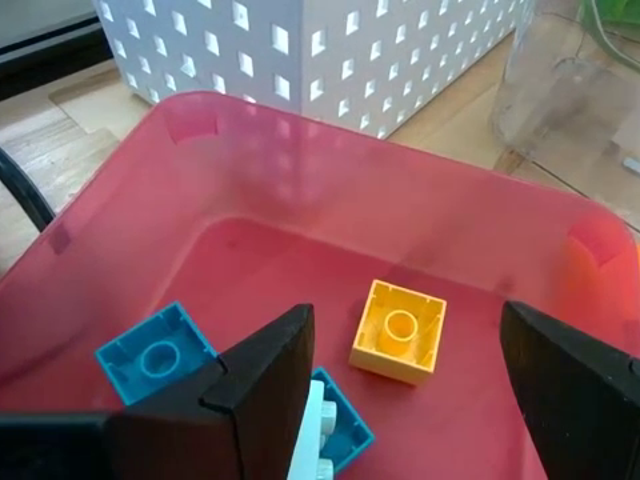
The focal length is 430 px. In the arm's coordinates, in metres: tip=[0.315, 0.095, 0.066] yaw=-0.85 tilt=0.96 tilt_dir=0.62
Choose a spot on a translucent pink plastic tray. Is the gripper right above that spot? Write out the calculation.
Translucent pink plastic tray: pixel (251, 208)
Where the gripper would land: (369, 403)
Offset right in the picture ≈ -0.061 m
Offset up in the picture ≈ 0.090 m
Picture right, in the arm's axes = (cos(yaw), sin(yaw)) = (cos(-0.85), sin(-0.85)) = (0.660, -0.751)
Picture up, in the arm's axes = (-sin(yaw), cos(yaw)) = (0.751, 0.660)
Move = offset right × picture right + offset up × picture up = -0.061 × (0.660, -0.751) + 0.090 × (0.751, 0.660) = (0.027, 0.105) m
New position = tip + move = (0.315, 0.095) + (0.027, 0.105) = (0.342, 0.200) m
Length of the move = √(0.027² + 0.105²) = 0.108 m
Lined up (within 0.02 m)? 0.108 ≥ 0.02, so no
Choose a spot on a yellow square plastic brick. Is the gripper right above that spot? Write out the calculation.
Yellow square plastic brick: pixel (396, 342)
Where the gripper would land: (369, 403)
Offset right in the picture ≈ 0.007 m
Offset up in the picture ≈ 0.017 m
Picture right, in the arm's axes = (cos(yaw), sin(yaw)) = (cos(-0.85), sin(-0.85)) = (0.660, -0.751)
Picture up, in the arm's axes = (-sin(yaw), cos(yaw)) = (0.751, 0.660)
Move = offset right × picture right + offset up × picture up = 0.007 × (0.660, -0.751) + 0.017 × (0.751, 0.660) = (0.017, 0.006) m
New position = tip + move = (0.315, 0.095) + (0.017, 0.006) = (0.332, 0.101) m
Length of the move = √(0.017² + 0.006²) = 0.018 m
Lined up (within 0.02 m)? 0.018 < 0.02, so yes
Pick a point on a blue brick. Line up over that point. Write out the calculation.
Blue brick: pixel (159, 352)
Where the gripper would land: (369, 403)
Offset right in the picture ≈ -0.081 m
Offset up in the picture ≈ 0.010 m
Picture right, in the arm's axes = (cos(yaw), sin(yaw)) = (cos(-0.85), sin(-0.85)) = (0.660, -0.751)
Picture up, in the arm's axes = (-sin(yaw), cos(yaw)) = (0.751, 0.660)
Move = offset right × picture right + offset up × picture up = -0.081 × (0.660, -0.751) + 0.010 × (0.751, 0.660) = (-0.046, 0.067) m
New position = tip + move = (0.315, 0.095) + (-0.046, 0.067) = (0.269, 0.162) m
Length of the move = √((-0.046)² + 0.067²) = 0.081 m
Already lined up (within 0.02 m)? 0.081 ≥ 0.02, so no
